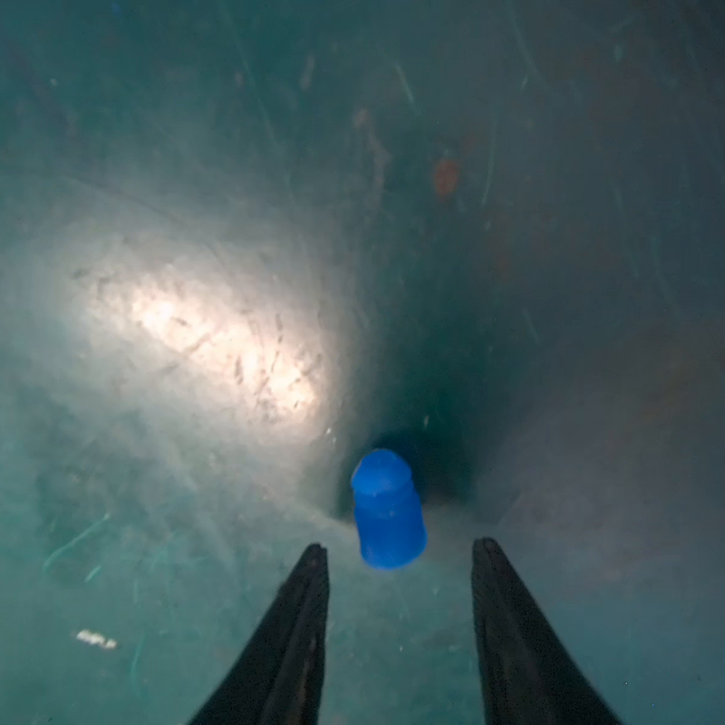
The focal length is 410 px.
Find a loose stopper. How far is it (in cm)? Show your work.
Position in the image: (386, 511)
Endpoints: (354, 515), (420, 502)
Size in pixels = sqrt((420 - 354)^2 + (515 - 502)^2) = 67 px
Actual size ≈ 1.5 cm
Distance = focal length * actual size / size in pixels = 410 * 1.5 / 67 = 9.2 cm
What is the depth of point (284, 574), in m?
0.12
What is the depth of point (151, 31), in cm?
7.7
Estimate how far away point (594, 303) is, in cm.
8.7
